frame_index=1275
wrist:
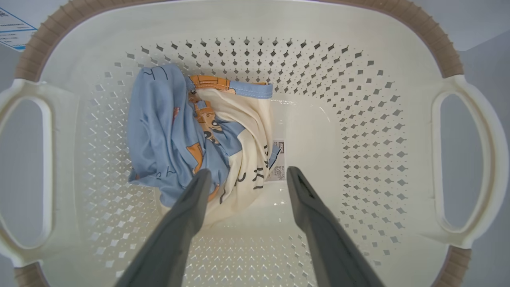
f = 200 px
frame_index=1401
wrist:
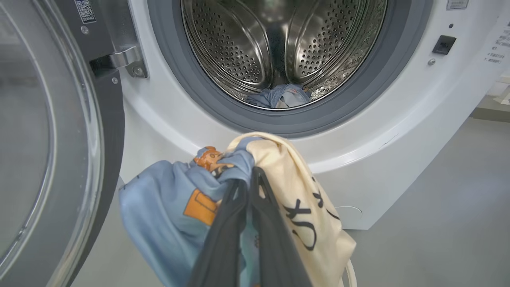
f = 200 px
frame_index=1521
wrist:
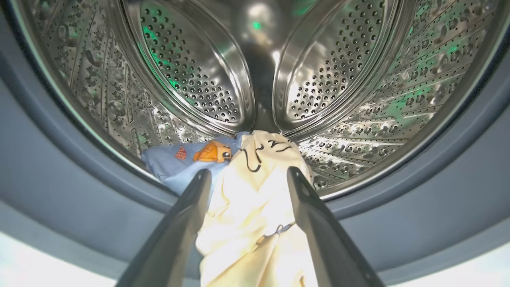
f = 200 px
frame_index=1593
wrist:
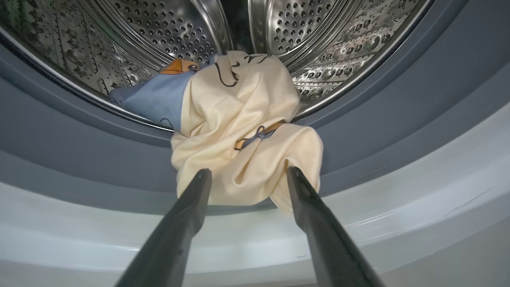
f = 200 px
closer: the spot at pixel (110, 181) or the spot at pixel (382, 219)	the spot at pixel (110, 181)
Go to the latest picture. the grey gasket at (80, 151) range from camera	0.133 meters
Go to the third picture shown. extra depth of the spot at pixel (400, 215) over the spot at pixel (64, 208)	0.026 meters
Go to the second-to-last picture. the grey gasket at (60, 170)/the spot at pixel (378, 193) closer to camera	the grey gasket at (60, 170)
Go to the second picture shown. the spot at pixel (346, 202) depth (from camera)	0.421 meters
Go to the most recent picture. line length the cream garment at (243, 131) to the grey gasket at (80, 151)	0.116 meters
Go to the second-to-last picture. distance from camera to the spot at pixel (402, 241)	0.130 meters
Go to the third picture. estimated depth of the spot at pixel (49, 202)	0.109 meters
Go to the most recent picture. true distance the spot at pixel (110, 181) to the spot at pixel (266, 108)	0.121 meters
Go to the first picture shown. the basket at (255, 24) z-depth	0.151 meters
